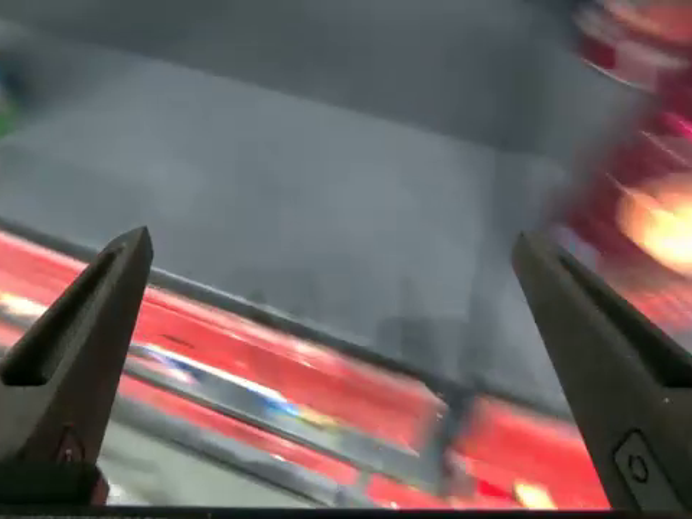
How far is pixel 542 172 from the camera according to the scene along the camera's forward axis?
11.35 inches

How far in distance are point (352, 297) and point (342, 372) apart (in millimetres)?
38

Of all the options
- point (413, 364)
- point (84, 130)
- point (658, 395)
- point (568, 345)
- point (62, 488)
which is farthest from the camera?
point (84, 130)

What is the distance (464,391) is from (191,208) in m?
0.172

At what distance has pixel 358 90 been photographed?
0.314m

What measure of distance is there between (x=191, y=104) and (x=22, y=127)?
0.109 m

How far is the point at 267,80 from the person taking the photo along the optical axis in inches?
12.37

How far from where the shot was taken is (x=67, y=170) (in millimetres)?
268

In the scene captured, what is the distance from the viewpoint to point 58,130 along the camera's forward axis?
0.284m

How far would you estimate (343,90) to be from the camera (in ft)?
1.028

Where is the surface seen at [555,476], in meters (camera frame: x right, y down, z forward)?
(0.095, 0.099, 0.223)

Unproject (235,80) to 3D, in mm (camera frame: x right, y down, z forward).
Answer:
(-75, -122, 313)

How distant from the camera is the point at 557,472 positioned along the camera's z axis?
8.73 inches

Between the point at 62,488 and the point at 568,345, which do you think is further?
the point at 568,345

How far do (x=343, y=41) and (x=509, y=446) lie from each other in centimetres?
27.9

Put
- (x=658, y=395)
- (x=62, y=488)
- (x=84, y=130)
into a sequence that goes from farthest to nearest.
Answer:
(x=84, y=130)
(x=658, y=395)
(x=62, y=488)

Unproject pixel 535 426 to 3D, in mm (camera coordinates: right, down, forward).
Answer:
(84, 74, 218)

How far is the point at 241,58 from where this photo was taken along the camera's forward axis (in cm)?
32.3

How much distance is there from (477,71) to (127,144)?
0.237 m

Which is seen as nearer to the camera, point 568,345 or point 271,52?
point 568,345

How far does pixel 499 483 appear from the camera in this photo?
0.233m

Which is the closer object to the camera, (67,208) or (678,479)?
(678,479)

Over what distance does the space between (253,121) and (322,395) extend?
17.4 cm
